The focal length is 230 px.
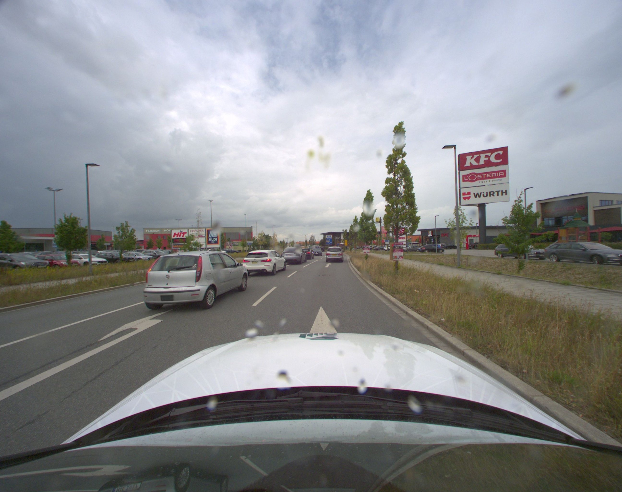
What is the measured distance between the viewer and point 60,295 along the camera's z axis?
851 centimetres

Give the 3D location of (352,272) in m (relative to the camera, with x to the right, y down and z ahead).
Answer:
(2.27, 1.64, 14.07)

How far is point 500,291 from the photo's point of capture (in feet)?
20.1

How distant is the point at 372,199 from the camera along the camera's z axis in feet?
72.7

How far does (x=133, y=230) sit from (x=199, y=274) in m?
26.9

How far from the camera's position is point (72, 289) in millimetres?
10470

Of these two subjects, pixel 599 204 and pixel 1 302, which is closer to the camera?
pixel 1 302

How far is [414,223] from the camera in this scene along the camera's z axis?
11.0 meters

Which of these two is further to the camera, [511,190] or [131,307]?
[511,190]

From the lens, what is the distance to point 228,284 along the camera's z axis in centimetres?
698

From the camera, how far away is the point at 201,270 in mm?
5819

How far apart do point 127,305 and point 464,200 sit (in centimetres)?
5503

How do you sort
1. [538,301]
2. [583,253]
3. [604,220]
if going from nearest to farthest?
[538,301] → [583,253] → [604,220]

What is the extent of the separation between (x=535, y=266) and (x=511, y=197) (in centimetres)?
3569

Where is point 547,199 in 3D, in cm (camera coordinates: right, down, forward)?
(4606, -870, 4611)

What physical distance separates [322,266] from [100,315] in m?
14.4

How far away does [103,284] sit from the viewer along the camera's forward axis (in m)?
11.1

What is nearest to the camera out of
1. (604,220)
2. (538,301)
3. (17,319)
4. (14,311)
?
(538,301)

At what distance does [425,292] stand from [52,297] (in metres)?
12.5

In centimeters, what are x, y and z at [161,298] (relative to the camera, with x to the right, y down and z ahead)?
(-375, 129, 567)

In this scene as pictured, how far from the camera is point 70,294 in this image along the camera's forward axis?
8.76m

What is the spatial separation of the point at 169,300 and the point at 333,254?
17.9m

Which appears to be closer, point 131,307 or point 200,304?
point 200,304
